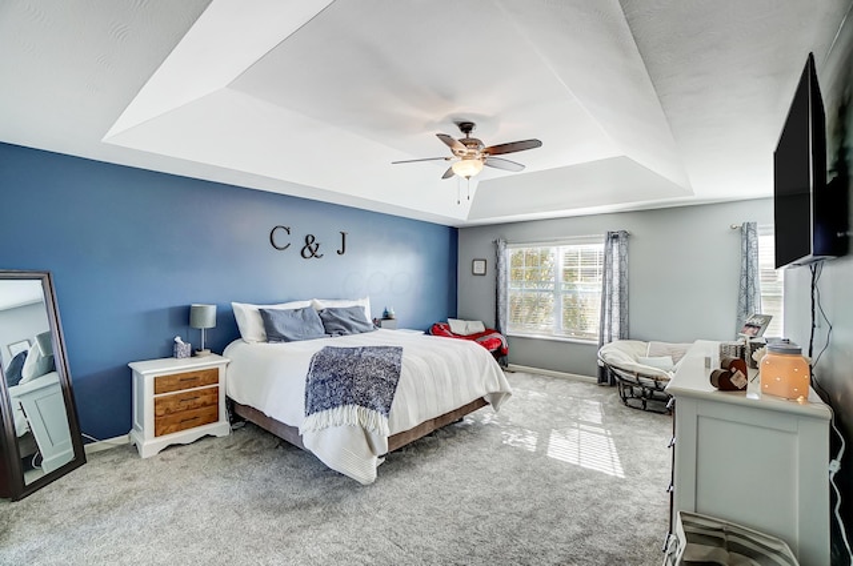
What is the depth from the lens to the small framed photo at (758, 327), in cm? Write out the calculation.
Opposite edges: (740, 334), (772, 317)
Physical size across the line of sight ≈ 22.8 cm
Size in pixels = √((772 − 740)² + (334 − 317)²) = 36 px
Focal length ≈ 390 px
Depth = focal length × physical size ÷ size in pixels = 390 × 22.8 ÷ 36 = 247.0 cm
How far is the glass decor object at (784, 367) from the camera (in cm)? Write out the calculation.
Opposite edges: (783, 341), (783, 399)
Physical size across the line of sight ≈ 20.3 cm
Size in pixels = 399 − 341 = 58 px
Depth = focal length × physical size ÷ size in pixels = 390 × 20.3 ÷ 58 = 136.5 cm
